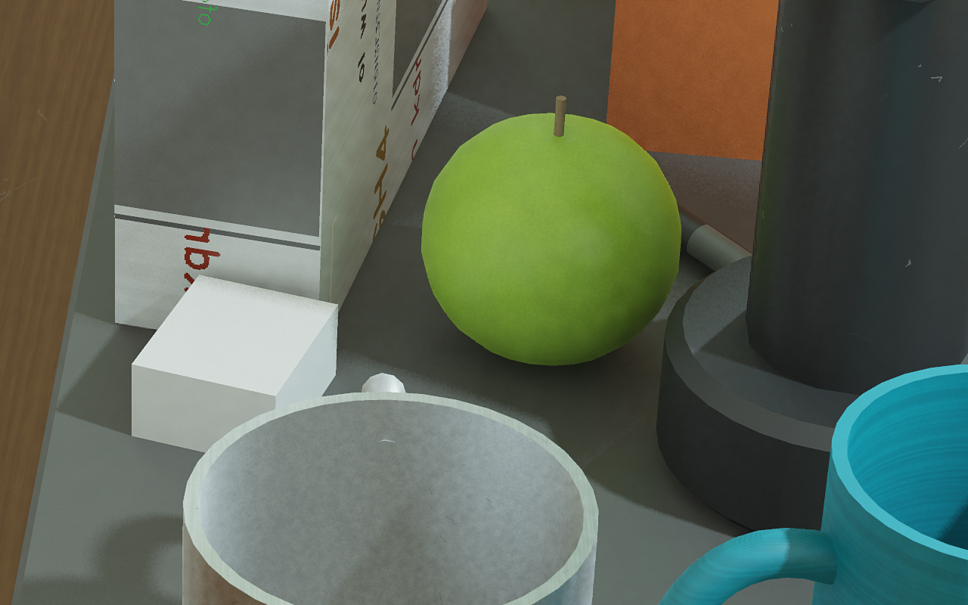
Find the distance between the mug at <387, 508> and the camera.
0.79 metres
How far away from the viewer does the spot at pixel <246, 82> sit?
0.89 metres
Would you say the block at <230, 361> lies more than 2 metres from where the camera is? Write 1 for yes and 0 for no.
0
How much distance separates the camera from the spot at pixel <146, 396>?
0.88 metres
